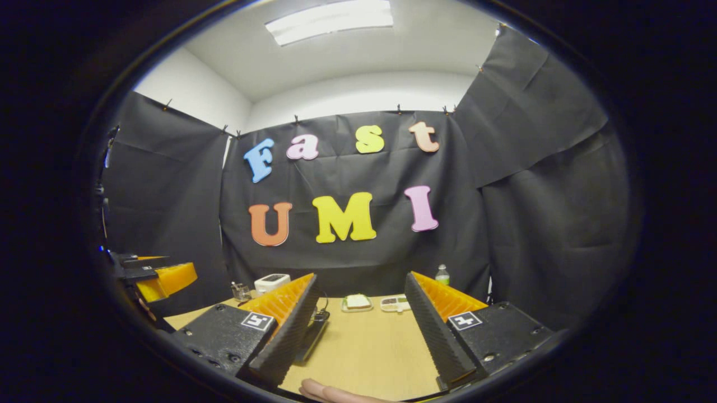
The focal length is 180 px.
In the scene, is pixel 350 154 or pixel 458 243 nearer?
pixel 458 243

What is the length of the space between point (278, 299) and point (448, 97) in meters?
2.443

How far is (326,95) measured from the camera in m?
1.869

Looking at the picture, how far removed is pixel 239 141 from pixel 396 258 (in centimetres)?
157.4

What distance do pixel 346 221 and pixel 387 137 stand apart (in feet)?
2.487

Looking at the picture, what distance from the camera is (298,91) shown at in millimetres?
1999

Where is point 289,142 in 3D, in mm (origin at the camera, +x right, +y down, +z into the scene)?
(-542, -553, 1225)

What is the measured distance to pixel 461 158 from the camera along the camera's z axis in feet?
3.585

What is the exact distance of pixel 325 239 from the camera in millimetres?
1050

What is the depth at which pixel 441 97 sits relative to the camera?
160.8 centimetres

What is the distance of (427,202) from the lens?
3.458ft

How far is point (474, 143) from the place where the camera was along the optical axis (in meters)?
1.003

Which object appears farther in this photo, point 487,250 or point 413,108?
point 413,108

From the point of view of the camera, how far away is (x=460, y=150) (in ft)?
3.646

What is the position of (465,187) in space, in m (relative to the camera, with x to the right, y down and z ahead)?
(0.693, -0.140, 1.032)

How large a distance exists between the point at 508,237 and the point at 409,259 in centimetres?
61.1

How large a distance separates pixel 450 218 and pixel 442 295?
1.045 meters

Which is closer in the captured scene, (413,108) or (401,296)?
(401,296)

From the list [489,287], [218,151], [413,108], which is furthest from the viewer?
[413,108]

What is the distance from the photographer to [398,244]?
100.7 cm

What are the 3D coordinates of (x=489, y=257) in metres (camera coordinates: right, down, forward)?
(0.813, 0.366, 0.871)

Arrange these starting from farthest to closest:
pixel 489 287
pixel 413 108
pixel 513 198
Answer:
1. pixel 413 108
2. pixel 489 287
3. pixel 513 198

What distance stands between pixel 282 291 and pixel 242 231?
3.843 feet
